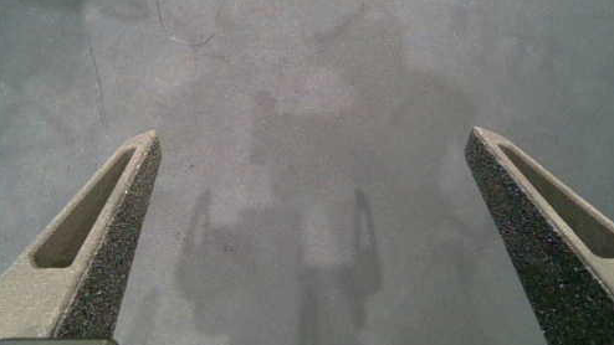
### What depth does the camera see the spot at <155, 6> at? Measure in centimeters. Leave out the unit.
26.9

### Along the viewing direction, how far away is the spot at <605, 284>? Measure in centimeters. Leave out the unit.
7.7

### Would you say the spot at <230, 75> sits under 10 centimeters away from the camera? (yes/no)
no

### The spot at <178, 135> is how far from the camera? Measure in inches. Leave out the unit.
10.4

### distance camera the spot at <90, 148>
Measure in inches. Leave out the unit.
10.1

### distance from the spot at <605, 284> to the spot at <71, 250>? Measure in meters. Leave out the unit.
0.103

